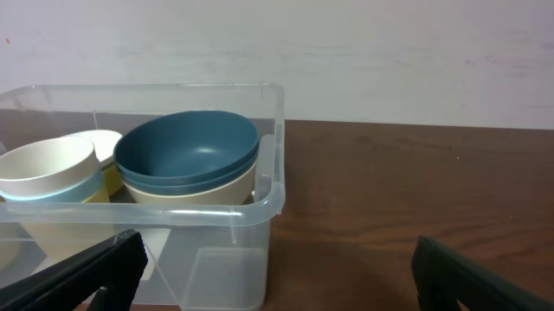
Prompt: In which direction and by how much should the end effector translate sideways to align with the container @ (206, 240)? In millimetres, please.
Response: left 45 mm

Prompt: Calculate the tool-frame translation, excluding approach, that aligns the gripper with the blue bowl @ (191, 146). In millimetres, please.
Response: left 121 mm, then down 86 mm

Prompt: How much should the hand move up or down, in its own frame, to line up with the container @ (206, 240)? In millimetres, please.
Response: down 57 mm

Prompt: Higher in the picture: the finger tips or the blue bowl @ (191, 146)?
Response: the blue bowl @ (191, 146)

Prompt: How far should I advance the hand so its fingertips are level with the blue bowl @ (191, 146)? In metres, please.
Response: 0.299 m

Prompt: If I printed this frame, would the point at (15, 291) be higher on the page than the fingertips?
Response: no

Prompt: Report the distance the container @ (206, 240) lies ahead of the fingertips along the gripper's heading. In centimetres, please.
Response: 7.2 cm

